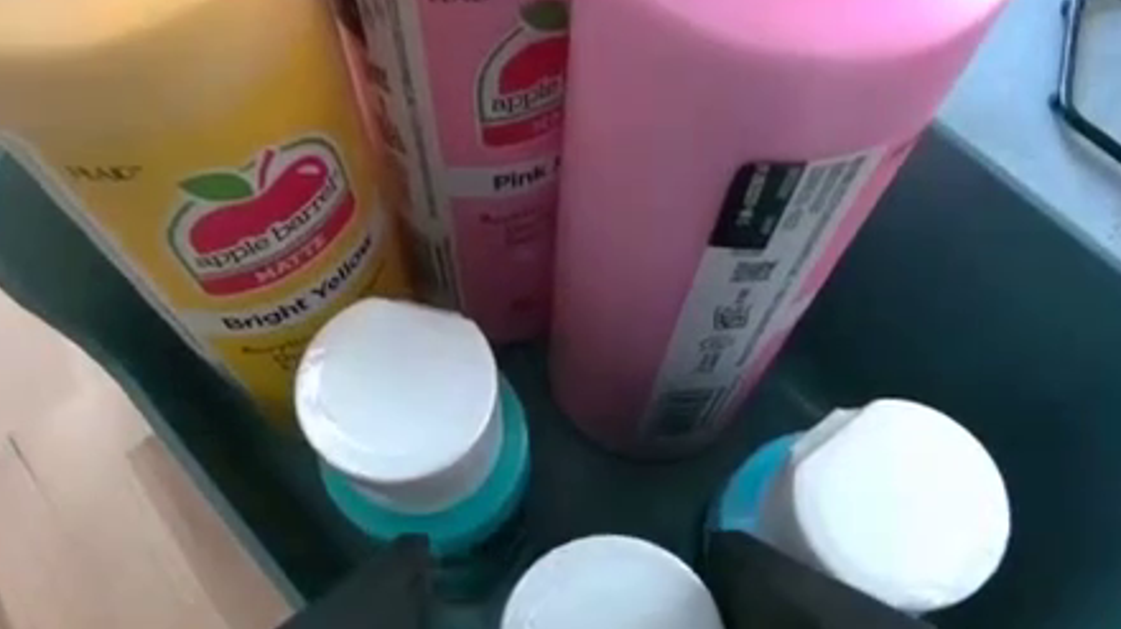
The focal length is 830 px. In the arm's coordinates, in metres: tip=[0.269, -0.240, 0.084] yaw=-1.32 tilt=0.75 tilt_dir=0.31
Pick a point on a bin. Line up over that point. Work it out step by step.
Bin: pixel (979, 319)
Going straight down, the gripper lands at: (585, 559)
Offset right in the picture: about 0.079 m
Offset up in the picture: about 0.055 m
Picture right, in the arm's axes = (cos(yaw), sin(yaw)) = (cos(-1.32), sin(-1.32)) = (0.248, -0.969)
Picture up, in the arm's axes = (-sin(yaw), cos(yaw)) = (0.969, 0.248)
Move = offset right * picture right + offset up * picture up = 0.079 * (0.248, -0.969) + 0.055 * (0.969, 0.248) = (0.073, -0.063) m
Goal = tip + move = (0.269, -0.240) + (0.073, -0.063) = (0.342, -0.303) m
Distance to move = sqrt(0.073^2 + (-0.063)^2) = 0.096 m
Lined up before moving (within 0.02 m)? 0.096 >= 0.02, so no
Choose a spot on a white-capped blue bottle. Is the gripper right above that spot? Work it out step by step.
White-capped blue bottle: pixel (414, 421)
Going straight down, the gripper lands at: (585, 559)
Offset right in the picture: about -0.023 m
Offset up in the picture: about 0.016 m
Picture right, in the arm's axes = (cos(yaw), sin(yaw)) = (cos(-1.32), sin(-1.32)) = (0.248, -0.969)
Picture up, in the arm's axes = (-sin(yaw), cos(yaw)) = (0.969, 0.248)
Move = offset right * picture right + offset up * picture up = -0.023 * (0.248, -0.969) + 0.016 * (0.969, 0.248) = (0.010, 0.026) m
Goal = tip + move = (0.269, -0.240) + (0.010, 0.026) = (0.279, -0.214) m
Distance to move = sqrt(0.010^2 + 0.026^2) = 0.028 m
Lined up (within 0.02 m)? 0.028 >= 0.02, so no
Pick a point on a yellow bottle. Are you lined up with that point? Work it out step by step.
Yellow bottle: pixel (151, 75)
Going straight down, the gripper lands at: (585, 559)
Offset right in the picture: about -0.048 m
Offset up in the picture: about 0.045 m
Picture right, in the arm's axes = (cos(yaw), sin(yaw)) = (cos(-1.32), sin(-1.32)) = (0.248, -0.969)
Picture up, in the arm's axes = (-sin(yaw), cos(yaw)) = (0.969, 0.248)
Move = offset right * picture right + offset up * picture up = -0.048 * (0.248, -0.969) + 0.045 * (0.969, 0.248) = (0.032, 0.058) m
Goal = tip + move = (0.269, -0.240) + (0.032, 0.058) = (0.301, -0.182) m
Distance to move = sqrt(0.032^2 + 0.058^2) = 0.066 m
Lined up (within 0.02 m)? 0.066 >= 0.02, so no
